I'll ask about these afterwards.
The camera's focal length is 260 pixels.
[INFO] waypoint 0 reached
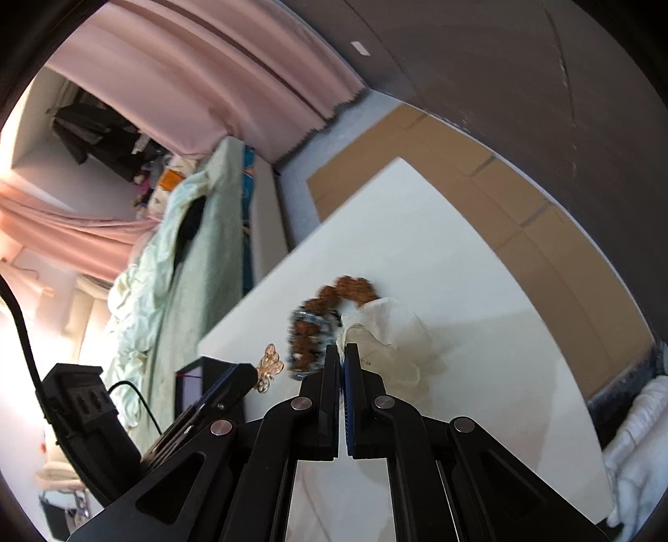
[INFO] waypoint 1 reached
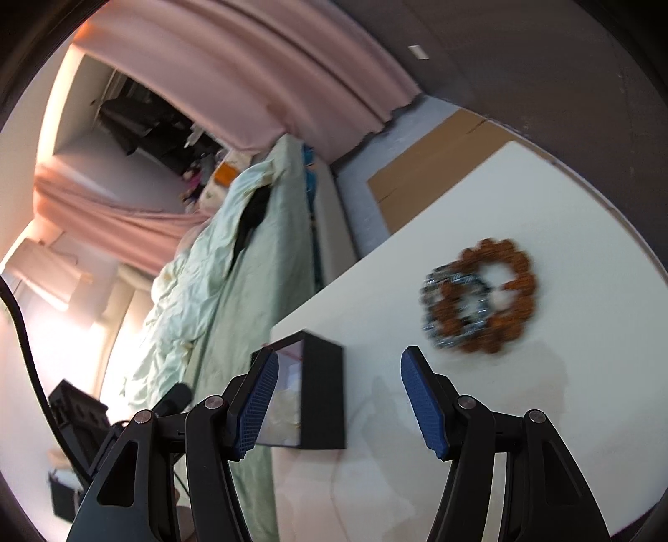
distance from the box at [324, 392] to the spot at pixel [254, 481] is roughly 21.8 cm
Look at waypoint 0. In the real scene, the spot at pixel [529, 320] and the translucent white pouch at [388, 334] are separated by 9.1 cm, point to point.
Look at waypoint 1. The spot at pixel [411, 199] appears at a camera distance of 97.0 cm.
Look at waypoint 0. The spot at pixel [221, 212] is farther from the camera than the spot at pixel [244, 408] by 47.0 cm.
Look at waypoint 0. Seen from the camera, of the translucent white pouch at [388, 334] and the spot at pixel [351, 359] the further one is the translucent white pouch at [388, 334].
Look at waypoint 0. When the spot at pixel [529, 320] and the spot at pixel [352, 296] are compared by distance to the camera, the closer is the spot at pixel [529, 320].
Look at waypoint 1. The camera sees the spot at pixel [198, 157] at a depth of 214.0 cm.
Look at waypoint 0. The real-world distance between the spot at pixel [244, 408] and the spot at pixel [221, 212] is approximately 66.2 cm.
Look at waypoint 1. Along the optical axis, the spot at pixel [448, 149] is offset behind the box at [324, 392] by 70.1 cm.
